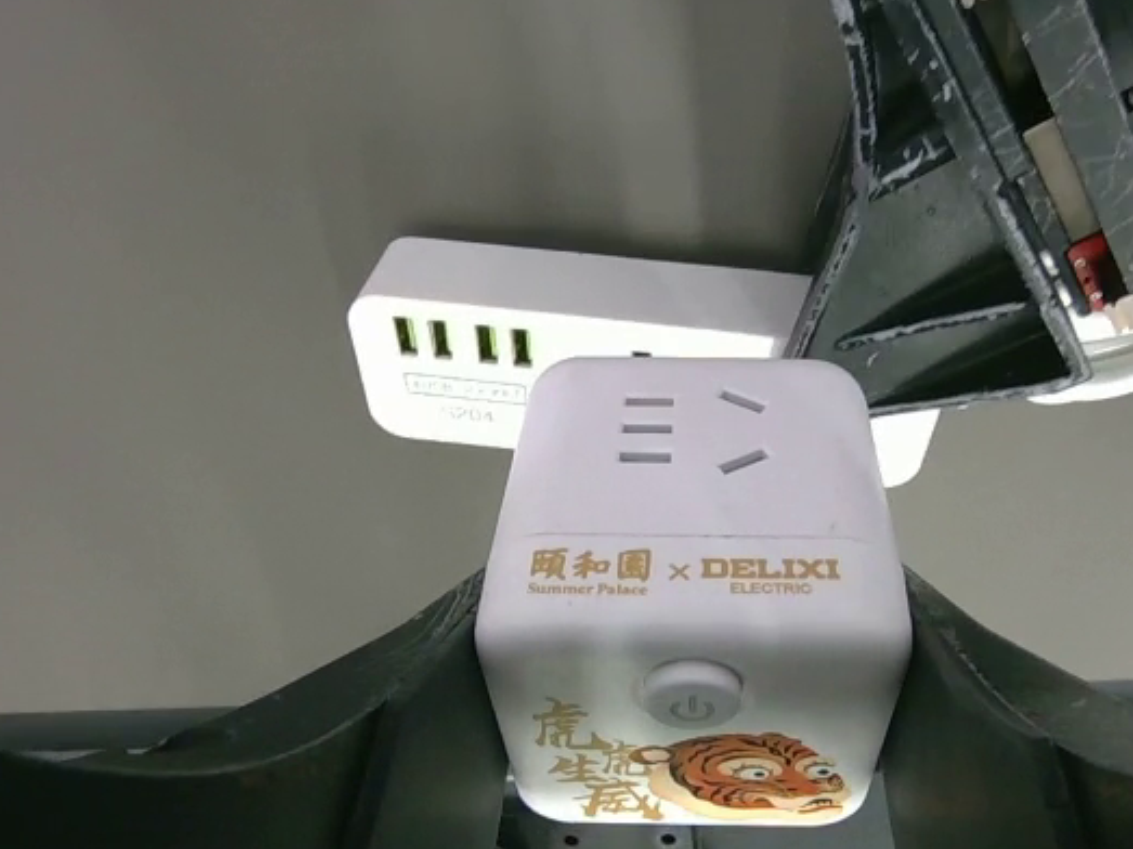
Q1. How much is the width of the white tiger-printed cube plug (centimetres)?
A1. 5.5

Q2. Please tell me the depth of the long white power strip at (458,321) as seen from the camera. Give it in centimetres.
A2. 22.4

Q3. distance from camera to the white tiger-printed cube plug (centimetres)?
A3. 10.5

